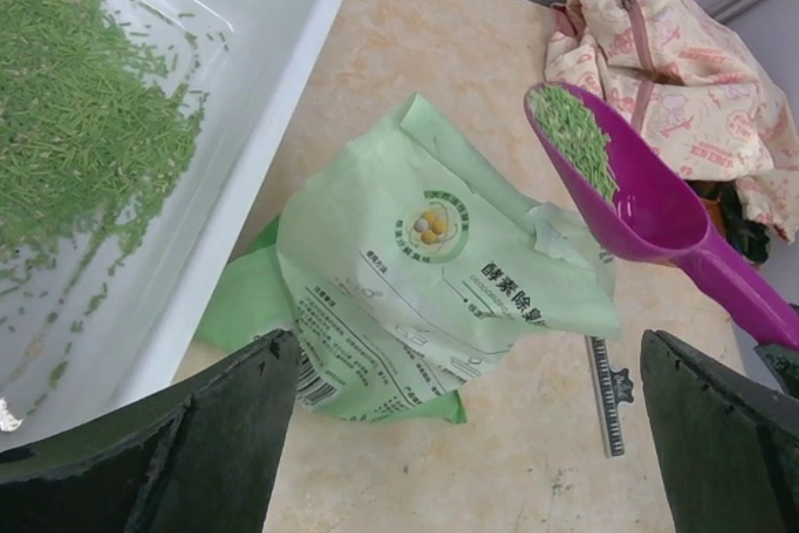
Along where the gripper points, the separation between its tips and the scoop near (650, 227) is 149 millimeters.
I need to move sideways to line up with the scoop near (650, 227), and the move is 101 millimeters to the right.
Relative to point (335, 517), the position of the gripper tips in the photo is higher.
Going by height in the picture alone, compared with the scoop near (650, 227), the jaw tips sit lower.
